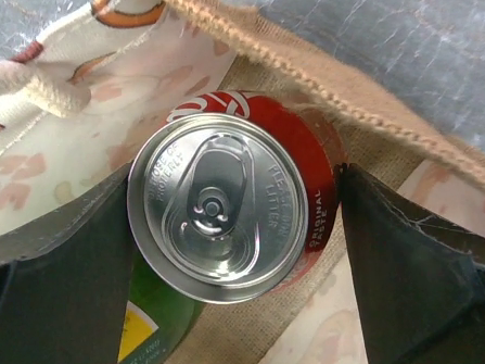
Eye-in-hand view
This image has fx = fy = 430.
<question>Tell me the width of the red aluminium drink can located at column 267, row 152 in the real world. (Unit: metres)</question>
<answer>0.061 m</answer>
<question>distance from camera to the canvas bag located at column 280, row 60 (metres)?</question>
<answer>0.090 m</answer>
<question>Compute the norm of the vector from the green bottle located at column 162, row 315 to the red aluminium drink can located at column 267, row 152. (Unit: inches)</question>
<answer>3.5 in</answer>
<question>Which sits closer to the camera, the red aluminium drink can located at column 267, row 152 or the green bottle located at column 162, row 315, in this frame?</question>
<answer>the red aluminium drink can</answer>
